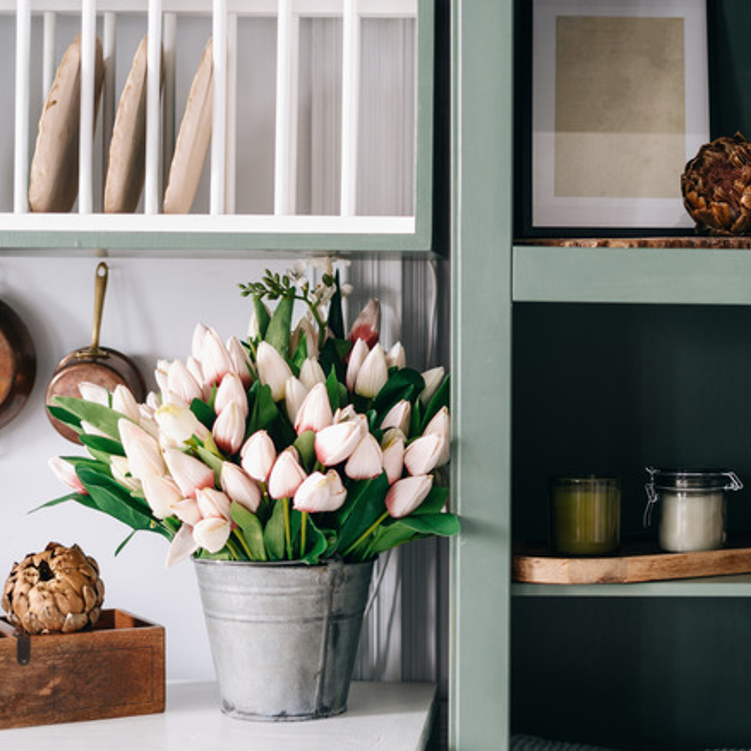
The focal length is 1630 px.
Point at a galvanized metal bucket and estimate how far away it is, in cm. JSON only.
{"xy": [283, 635], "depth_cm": 185.1}
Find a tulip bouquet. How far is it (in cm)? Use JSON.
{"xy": [271, 439], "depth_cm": 182.7}
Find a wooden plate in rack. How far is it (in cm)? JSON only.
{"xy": [62, 134], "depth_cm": 195.9}
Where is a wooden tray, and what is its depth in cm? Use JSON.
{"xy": [647, 563], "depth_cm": 184.7}
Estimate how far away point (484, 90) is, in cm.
180.7
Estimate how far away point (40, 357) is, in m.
2.179
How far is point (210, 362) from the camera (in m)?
1.838
